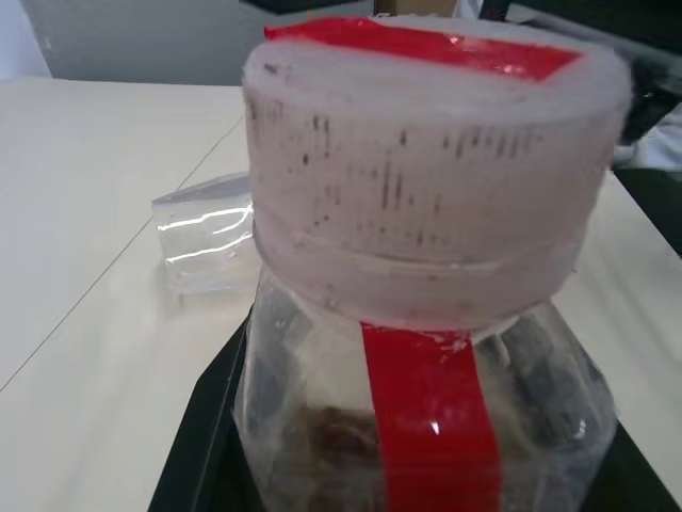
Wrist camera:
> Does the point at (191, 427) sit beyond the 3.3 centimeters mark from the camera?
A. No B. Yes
B
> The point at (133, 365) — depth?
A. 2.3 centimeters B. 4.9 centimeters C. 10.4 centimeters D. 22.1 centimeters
D
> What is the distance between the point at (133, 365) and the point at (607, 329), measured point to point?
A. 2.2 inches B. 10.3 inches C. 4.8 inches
B
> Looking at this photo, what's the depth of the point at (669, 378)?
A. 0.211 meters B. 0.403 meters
A
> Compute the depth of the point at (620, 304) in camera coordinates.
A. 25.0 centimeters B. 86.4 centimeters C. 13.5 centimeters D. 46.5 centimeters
A
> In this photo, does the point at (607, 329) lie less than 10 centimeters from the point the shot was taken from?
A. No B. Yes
A
